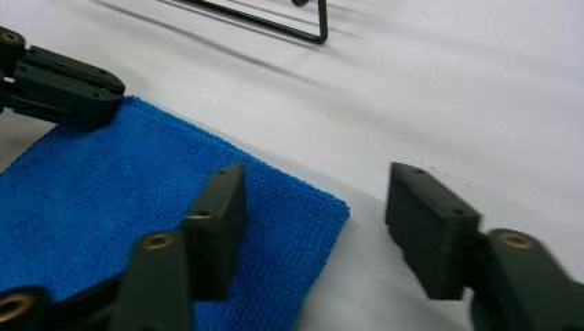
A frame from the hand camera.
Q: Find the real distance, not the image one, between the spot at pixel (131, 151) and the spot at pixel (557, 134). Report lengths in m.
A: It's about 0.182 m.
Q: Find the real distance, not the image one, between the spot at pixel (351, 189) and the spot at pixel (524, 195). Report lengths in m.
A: It's about 0.066 m.
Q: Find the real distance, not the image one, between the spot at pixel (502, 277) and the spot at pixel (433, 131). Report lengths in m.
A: It's about 0.089 m.
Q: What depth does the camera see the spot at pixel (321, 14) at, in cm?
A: The camera is 15.0 cm from the spot at pixel (321, 14).
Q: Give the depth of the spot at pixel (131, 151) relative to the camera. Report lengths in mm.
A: The spot at pixel (131, 151) sits about 131 mm away.
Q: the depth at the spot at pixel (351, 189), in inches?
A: About 5.0 in.
